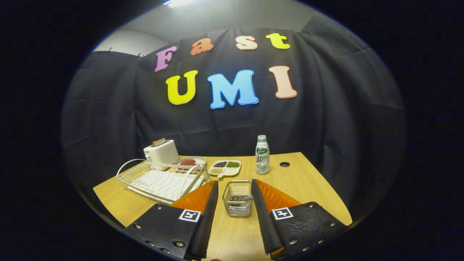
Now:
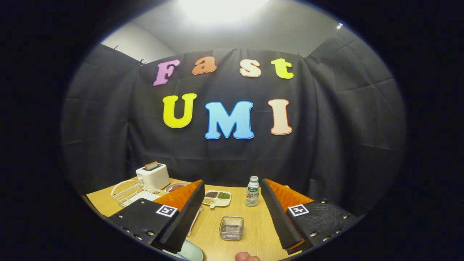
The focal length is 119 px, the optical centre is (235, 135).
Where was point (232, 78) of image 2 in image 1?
[230, 53]
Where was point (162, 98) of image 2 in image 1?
[165, 80]
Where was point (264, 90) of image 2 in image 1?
[262, 59]
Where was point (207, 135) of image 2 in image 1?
[212, 105]
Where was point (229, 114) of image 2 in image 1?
[231, 83]
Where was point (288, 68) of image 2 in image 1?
[283, 40]
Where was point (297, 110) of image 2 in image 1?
[299, 74]
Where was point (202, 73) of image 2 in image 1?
[200, 52]
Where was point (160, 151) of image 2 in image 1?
[168, 130]
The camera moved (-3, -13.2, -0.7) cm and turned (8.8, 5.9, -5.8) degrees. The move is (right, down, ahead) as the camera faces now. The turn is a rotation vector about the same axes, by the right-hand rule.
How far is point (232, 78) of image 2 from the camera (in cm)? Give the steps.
Match in image 1: (230, 53)
Lens distortion: too large to triangulate
Estimated depth ≈ 83.2 cm
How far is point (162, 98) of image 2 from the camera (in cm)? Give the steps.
Match in image 1: (165, 80)
Lens distortion: too large to triangulate
Estimated depth ≈ 82.6 cm
